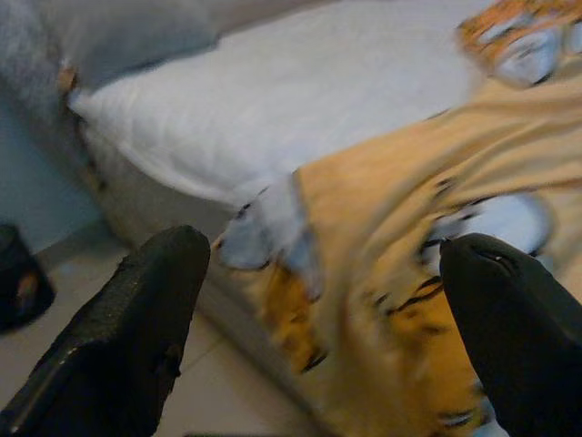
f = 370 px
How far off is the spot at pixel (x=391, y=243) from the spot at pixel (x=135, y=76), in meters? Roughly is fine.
The distance is about 0.86 m.

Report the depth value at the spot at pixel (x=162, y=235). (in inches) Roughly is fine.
Depth: 4 in.

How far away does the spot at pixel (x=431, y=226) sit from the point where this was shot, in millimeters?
355 mm from the camera.

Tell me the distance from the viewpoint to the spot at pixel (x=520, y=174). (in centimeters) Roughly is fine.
About 35 cm from the camera.

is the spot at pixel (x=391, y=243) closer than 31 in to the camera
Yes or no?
yes

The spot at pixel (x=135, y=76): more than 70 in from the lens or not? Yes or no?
no

